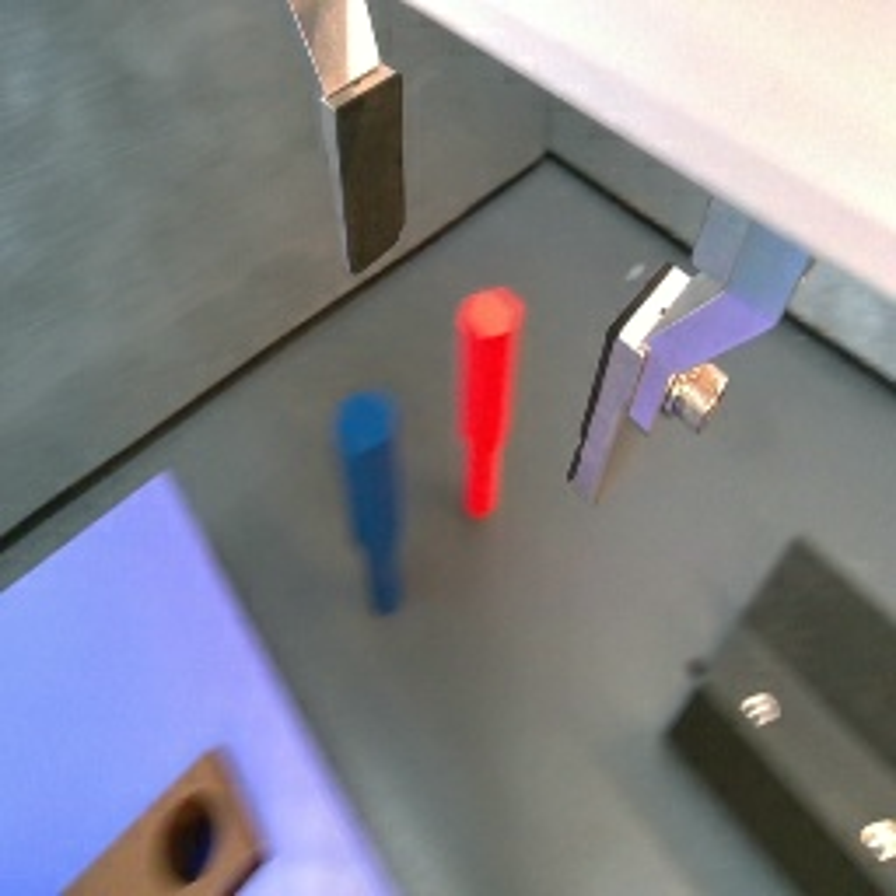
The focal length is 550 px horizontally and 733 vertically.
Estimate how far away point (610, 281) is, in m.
0.39
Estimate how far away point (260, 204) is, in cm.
34.3
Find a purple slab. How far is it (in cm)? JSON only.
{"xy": [141, 687], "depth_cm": 19.7}
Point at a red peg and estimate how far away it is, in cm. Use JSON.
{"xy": [488, 397], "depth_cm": 23.4}
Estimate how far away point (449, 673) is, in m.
0.25
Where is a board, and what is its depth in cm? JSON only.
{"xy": [197, 838], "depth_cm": 18.4}
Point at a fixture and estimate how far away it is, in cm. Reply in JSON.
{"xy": [803, 719], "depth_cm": 23.5}
